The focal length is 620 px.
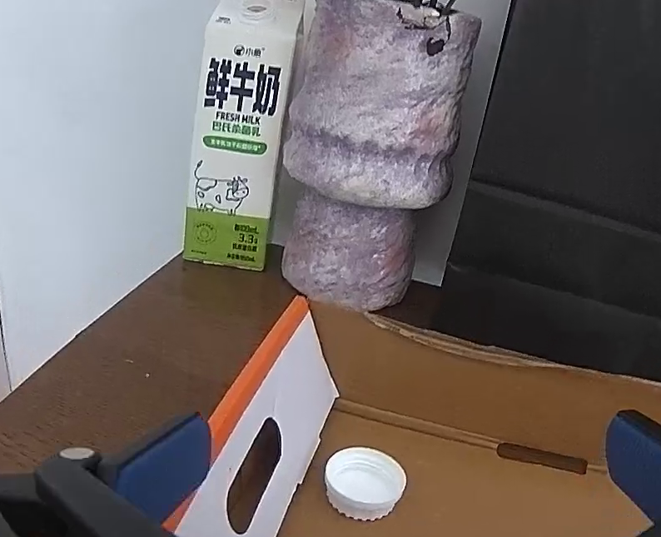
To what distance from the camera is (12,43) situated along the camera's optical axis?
615 mm

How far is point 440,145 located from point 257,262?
7.16 inches

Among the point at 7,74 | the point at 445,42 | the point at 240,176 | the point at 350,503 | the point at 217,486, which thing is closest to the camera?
the point at 217,486

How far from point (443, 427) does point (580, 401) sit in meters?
0.08

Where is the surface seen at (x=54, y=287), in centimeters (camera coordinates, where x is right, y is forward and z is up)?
(-34.5, 72.2, -2.4)

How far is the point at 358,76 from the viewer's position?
1.304 ft

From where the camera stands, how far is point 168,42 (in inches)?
22.11

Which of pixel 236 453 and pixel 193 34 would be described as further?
pixel 193 34

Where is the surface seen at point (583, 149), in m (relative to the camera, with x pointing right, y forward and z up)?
(0.169, 0.389, 0.081)

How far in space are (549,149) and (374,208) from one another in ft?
0.43

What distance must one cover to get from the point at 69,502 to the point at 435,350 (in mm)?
273

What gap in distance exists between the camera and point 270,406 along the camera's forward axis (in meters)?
0.28

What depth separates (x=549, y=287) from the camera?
0.43m

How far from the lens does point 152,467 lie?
11.1 centimetres

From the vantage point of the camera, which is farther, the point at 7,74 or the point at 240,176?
the point at 7,74

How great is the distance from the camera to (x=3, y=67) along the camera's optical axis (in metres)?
0.63

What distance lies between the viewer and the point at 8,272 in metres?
0.74

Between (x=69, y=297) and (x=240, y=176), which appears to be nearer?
(x=240, y=176)

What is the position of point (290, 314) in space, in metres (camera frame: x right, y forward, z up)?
(-0.021, 0.326, -0.024)

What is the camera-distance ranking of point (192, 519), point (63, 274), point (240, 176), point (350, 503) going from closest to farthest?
point (192, 519) → point (350, 503) → point (240, 176) → point (63, 274)

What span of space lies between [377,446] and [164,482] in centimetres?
23.9

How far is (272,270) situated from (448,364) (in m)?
0.22

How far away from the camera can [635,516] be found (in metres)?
0.31
